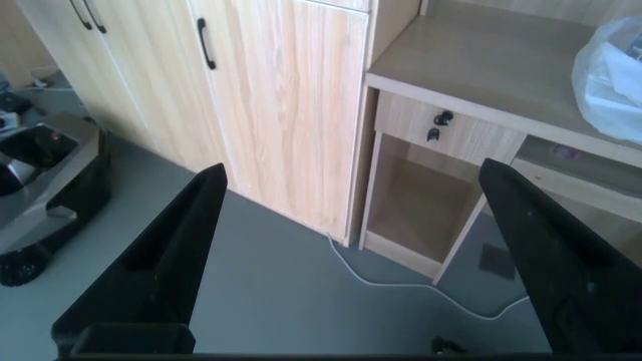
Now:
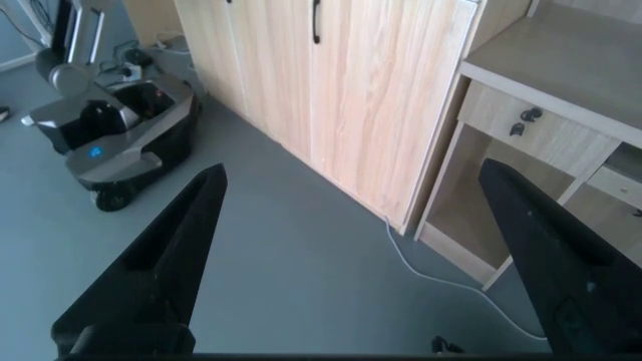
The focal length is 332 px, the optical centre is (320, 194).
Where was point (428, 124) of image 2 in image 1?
[347, 139]
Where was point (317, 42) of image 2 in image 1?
[213, 67]
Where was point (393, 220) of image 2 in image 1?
[334, 234]
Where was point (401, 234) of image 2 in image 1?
[345, 246]
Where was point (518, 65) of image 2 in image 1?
[421, 69]
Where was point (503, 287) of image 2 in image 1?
[449, 277]
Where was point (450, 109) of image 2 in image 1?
[366, 121]
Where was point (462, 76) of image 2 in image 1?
[370, 88]
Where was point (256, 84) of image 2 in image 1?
[158, 117]
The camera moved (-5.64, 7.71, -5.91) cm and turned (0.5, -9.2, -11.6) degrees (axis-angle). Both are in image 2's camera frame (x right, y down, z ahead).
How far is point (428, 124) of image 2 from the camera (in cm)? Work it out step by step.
Same point in image 1: (347, 139)
Lens distortion: small
Corrected for the turn = (347, 139) rotated by (-0.5, 9.2, 11.6) degrees = (412, 153)
Parallax in y = 153 − 124 = 29 px
Pixels from centre = 153 − 194 = -41 px
Depth = (focal length × move down − pixels from centre × move ahead) ÷ parallax = (332 × 7.71 − (-41) × (-5.91)) ÷ 29 = (2559.72 − 242.31) ÷ 29 = 2317.41 ÷ 29 = 79.9 cm
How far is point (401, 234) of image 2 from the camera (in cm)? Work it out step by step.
Same point in image 1: (345, 246)
Lens distortion: small
Corrected for the turn = (345, 246) rotated by (-0.5, 9.2, 11.6) degrees = (388, 260)
Parallax in y = 260 − 234 = 26 px
Pixels from centre = 260 − 194 = 66 px
Depth = (focal length × move down − pixels from centre × move ahead) ÷ parallax = (332 × 7.71 − 66 × (-5.91)) ÷ 26 = (2559.72 − (-390.06)) ÷ 26 = 2949.78 ÷ 26 = 113.5 cm
